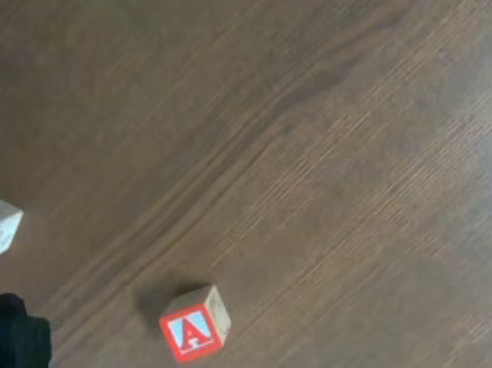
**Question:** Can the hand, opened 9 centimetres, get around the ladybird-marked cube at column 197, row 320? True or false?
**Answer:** true

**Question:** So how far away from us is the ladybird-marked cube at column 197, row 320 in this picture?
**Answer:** ~34.6 centimetres

